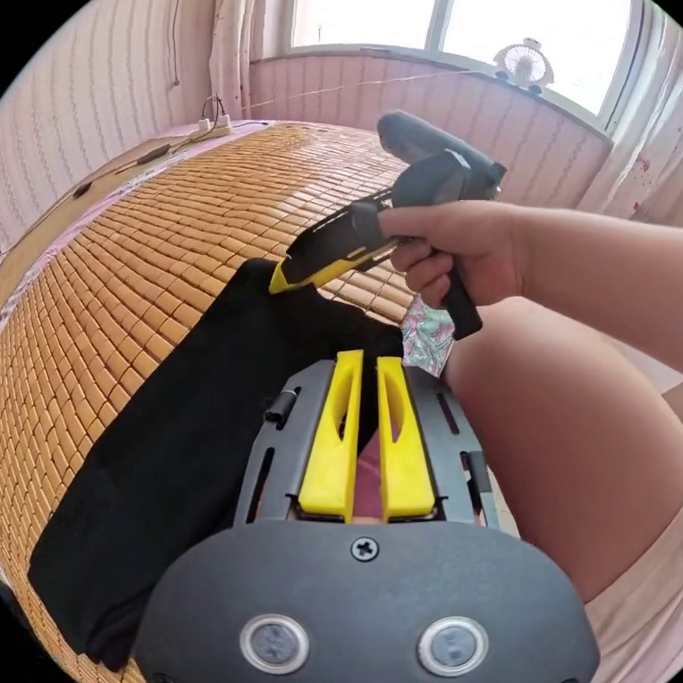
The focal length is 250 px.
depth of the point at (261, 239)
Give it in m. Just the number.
0.358
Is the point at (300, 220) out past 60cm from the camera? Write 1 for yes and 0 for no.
0
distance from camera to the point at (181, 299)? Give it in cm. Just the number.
29.3
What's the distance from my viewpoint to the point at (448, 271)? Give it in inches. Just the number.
6.5
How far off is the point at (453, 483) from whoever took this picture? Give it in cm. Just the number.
5.8
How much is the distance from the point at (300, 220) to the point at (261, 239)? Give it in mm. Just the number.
76
